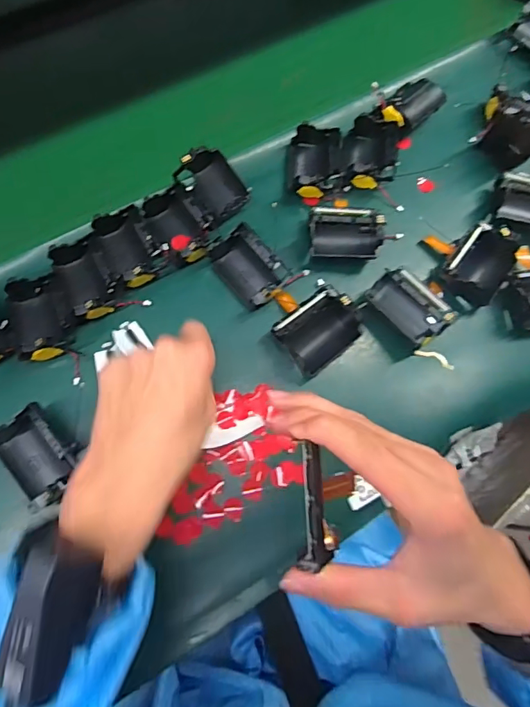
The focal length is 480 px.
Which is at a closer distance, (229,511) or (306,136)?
(229,511)

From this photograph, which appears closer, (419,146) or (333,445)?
(333,445)

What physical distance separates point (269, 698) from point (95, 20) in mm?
753

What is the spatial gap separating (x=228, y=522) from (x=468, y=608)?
0.19m

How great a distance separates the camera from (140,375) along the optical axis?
0.32 meters

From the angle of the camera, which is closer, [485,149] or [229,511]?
[229,511]

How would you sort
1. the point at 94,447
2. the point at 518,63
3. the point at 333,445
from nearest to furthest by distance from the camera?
the point at 333,445, the point at 94,447, the point at 518,63

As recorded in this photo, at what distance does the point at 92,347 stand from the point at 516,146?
0.49 meters

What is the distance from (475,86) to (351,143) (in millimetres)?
180

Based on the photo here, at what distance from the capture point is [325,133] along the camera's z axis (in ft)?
1.52

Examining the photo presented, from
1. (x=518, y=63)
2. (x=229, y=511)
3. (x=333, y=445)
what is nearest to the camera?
(x=333, y=445)

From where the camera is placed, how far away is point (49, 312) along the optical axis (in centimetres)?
41.7

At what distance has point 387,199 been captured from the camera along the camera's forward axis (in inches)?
19.00

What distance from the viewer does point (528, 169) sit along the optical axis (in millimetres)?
513

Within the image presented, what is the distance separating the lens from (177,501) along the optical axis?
1.367 ft

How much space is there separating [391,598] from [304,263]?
28.3 cm

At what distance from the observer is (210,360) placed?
0.33 meters

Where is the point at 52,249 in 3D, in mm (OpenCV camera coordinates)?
(-193, -98, 412)

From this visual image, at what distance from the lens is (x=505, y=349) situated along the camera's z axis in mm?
462

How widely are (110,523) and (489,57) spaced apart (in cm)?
62.6

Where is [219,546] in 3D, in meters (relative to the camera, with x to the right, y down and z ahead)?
(-0.039, 0.145, 0.416)

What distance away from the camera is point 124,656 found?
0.30 m

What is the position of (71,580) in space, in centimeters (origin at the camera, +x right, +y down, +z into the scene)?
(-9.5, 10.5, 25.3)
